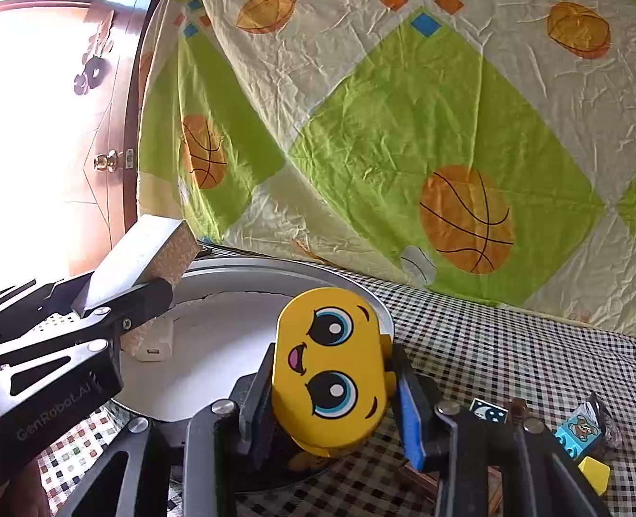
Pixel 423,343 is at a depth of 313 millimetres.
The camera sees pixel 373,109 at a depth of 395 millimetres.
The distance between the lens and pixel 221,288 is 358 millimetres.
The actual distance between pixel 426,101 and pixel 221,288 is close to 384 millimetres.
